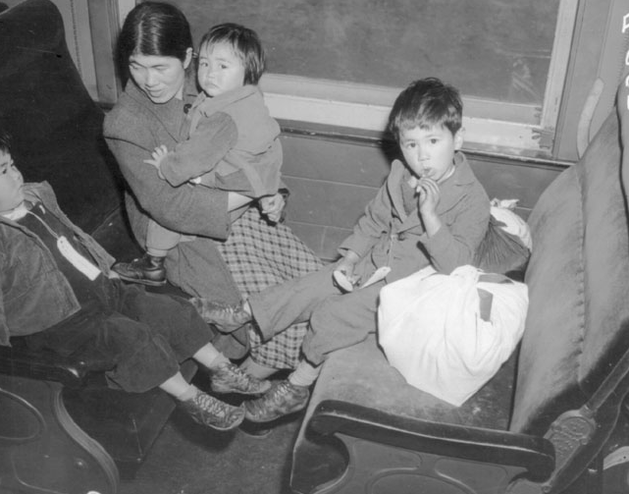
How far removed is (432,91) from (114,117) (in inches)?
46.1

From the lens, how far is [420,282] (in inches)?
87.7

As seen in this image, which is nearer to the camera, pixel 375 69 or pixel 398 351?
pixel 398 351

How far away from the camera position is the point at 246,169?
2.55 m

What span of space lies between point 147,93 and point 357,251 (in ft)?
3.33

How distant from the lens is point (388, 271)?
2465 millimetres

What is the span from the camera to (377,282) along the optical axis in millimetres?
2500

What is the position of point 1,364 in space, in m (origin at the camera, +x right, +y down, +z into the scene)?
(-1.04, 0.39, 2.20)

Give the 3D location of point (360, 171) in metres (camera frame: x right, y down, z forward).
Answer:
(0.22, -0.36, 3.15)

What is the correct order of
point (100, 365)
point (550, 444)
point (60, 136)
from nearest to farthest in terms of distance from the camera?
1. point (550, 444)
2. point (100, 365)
3. point (60, 136)

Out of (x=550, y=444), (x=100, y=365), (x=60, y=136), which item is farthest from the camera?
(x=60, y=136)

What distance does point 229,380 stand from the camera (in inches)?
102

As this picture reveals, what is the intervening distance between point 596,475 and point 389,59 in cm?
189

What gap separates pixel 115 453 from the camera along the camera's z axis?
2517 mm

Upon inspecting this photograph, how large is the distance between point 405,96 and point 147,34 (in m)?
0.95

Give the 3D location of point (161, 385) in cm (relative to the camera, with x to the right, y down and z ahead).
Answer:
(-56, 51, 244)

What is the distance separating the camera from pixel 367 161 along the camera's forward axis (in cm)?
311

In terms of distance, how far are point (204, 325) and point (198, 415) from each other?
340 mm

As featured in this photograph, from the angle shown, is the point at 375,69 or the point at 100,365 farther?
the point at 375,69

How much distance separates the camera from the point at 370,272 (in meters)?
2.63

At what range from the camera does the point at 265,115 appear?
2.61 m

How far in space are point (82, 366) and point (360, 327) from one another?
0.98 meters
